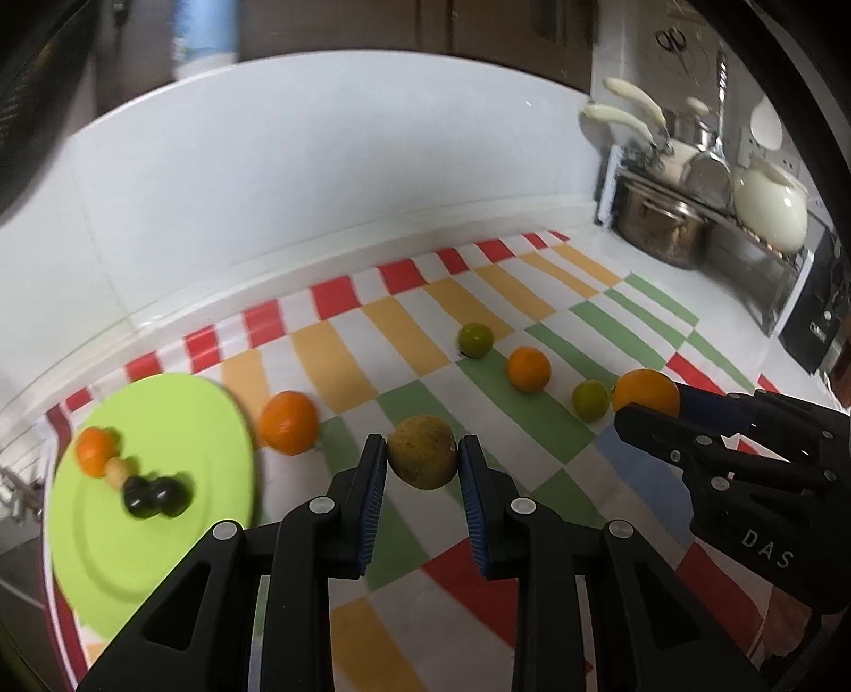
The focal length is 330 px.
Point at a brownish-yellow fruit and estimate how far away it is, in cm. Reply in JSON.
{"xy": [420, 445], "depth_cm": 10.9}
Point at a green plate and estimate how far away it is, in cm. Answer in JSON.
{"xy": [175, 423], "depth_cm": 19.1}
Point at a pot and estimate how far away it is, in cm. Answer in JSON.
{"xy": [660, 224], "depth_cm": 39.4}
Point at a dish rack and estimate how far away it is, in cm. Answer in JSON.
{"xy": [625, 164], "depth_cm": 42.2}
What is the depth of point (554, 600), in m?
0.045
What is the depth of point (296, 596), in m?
0.046
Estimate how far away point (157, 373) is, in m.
0.229
